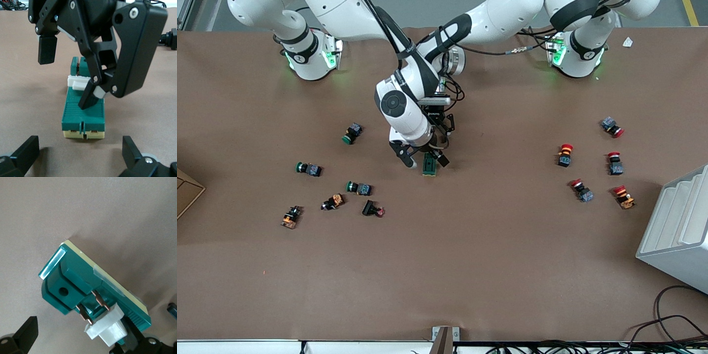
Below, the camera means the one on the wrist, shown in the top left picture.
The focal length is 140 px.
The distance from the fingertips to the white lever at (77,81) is 0.07 metres.
